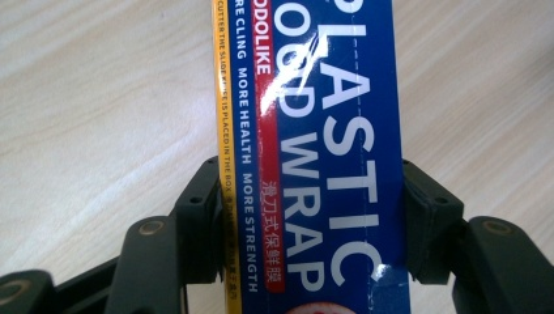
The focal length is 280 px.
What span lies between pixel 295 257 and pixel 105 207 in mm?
88

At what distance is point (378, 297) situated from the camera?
0.075m

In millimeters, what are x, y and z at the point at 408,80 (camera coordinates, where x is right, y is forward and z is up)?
(67, 142, 38)

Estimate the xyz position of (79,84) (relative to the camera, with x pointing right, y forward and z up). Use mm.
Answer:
(-83, 118, 30)

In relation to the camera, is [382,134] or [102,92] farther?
[102,92]

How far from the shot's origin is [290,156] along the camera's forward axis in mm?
76

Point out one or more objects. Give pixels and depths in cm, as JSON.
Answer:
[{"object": "long cardboard plastic-wrap box", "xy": [314, 162], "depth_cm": 7.6}]

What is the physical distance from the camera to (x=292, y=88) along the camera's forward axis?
76 mm

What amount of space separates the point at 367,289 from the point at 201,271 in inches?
1.73

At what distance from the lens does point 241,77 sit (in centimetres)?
7.8

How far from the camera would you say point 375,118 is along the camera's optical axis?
0.254 ft

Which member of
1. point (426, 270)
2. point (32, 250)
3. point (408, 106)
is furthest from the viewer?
point (408, 106)

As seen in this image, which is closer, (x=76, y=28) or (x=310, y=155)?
(x=310, y=155)

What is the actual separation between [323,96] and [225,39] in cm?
3.2

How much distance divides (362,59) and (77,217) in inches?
4.89

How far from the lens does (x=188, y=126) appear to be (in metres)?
0.125

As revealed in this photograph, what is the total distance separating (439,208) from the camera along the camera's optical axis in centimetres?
6.5

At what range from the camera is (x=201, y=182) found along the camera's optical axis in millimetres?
81
